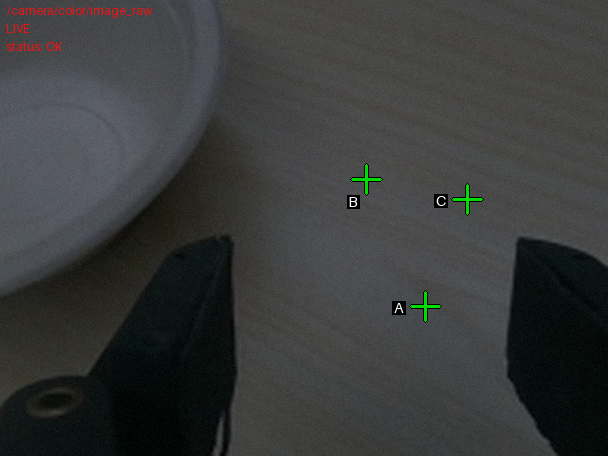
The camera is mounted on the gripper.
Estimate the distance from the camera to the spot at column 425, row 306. Measured from the camera, the spot at column 425, row 306 is 16.7 cm away.
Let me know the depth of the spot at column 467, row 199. Measured from the camera, the spot at column 467, row 199 is 18.3 cm away.
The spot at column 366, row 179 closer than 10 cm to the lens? Nope
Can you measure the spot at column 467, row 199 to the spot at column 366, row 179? A string stretched from the spot at column 467, row 199 to the spot at column 366, row 179 would measure 2.9 cm.
